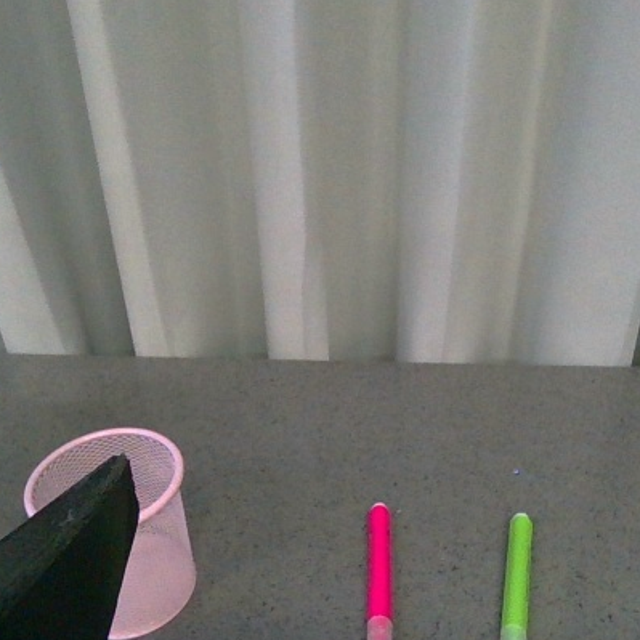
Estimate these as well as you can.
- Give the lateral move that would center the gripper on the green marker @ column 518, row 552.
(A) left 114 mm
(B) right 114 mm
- B
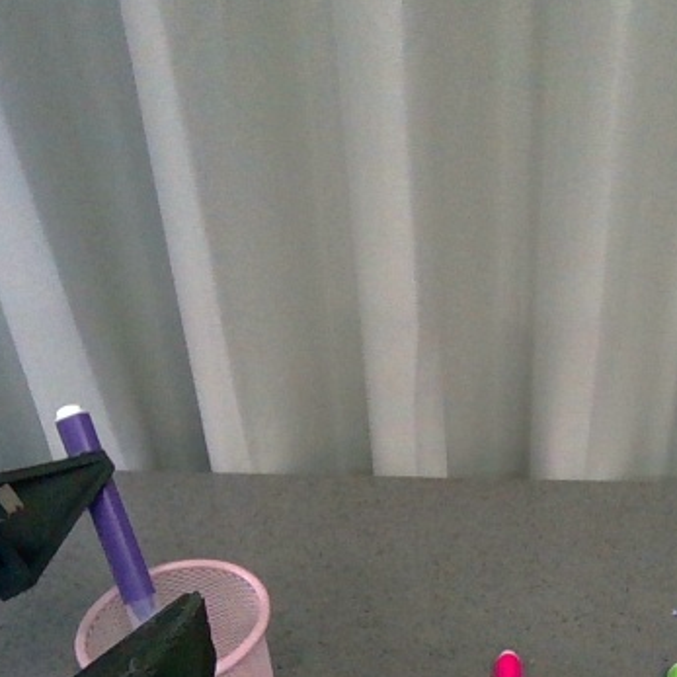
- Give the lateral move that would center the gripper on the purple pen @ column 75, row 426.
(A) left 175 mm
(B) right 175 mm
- A
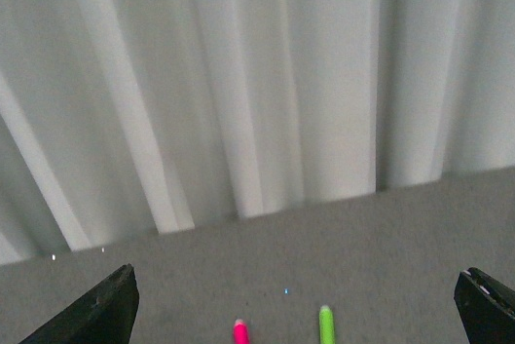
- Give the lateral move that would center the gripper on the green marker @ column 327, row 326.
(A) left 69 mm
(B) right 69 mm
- B
